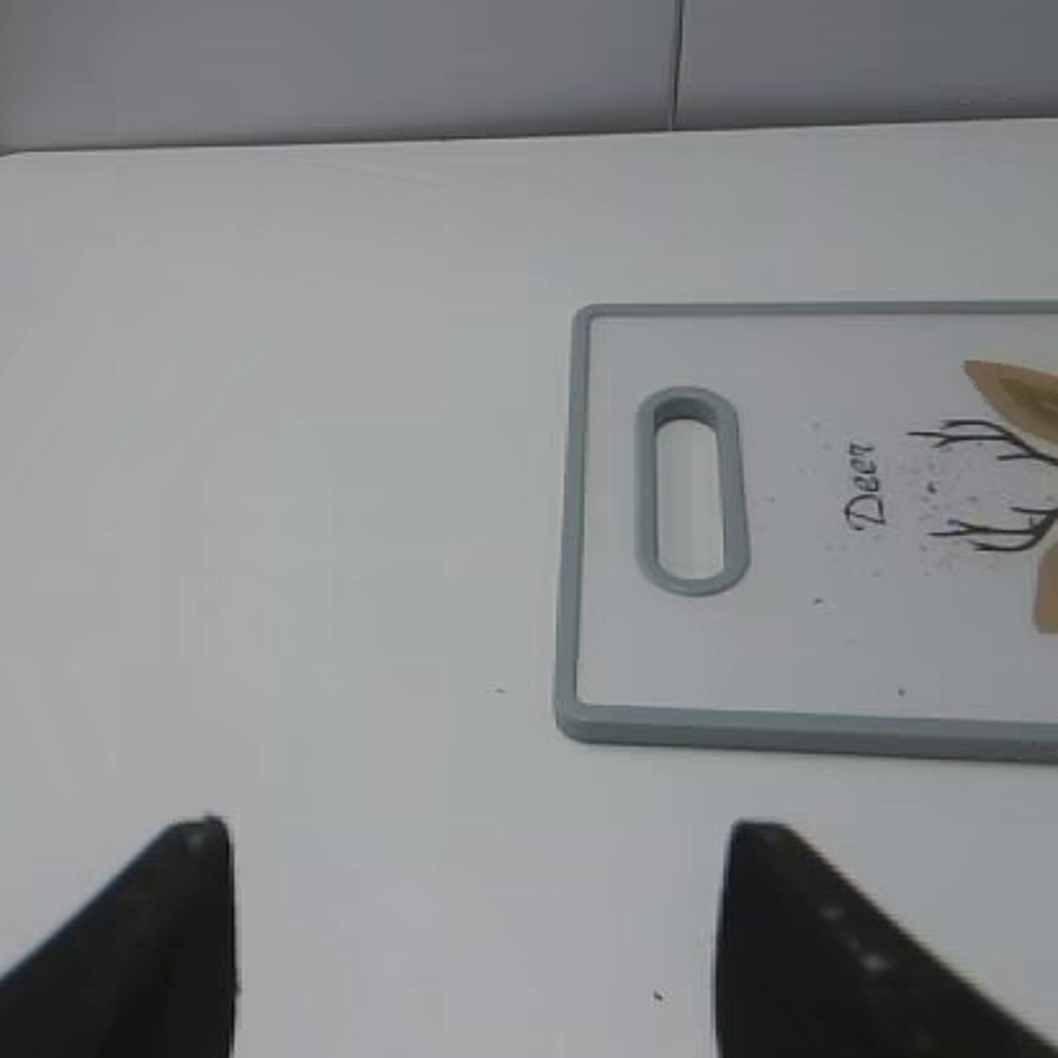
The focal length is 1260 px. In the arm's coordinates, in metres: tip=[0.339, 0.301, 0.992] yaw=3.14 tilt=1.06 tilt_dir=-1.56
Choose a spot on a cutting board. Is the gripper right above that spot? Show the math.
Cutting board: pixel (755, 670)
Where the gripper would land: below the picture
Error right in the picture ≈ 0.092 m
Error up in the picture ≈ 0.199 m
Picture right, in the arm's axes = (cos(yaw), sin(yaw)) = (cos(3.14), sin(3.14)) = (-1.000, 0.002)
Picture up, in the arm's axes = (-sin(yaw), cos(yaw)) = (-0.002, -1.000)
Move = error right * picture right + error up * picture up = 0.092 * (-1.000, 0.002) + 0.199 * (-0.002, -1.000) = (-0.092, -0.199) m
Target = tip + move = (0.339, 0.301) + (-0.092, -0.199) = (0.247, 0.102) m
Length of the move = sqrt((-0.092)^2 + (-0.199)^2) = 0.219 m
Lined up (within 0.02 m)? 0.219 >= 0.02, so no
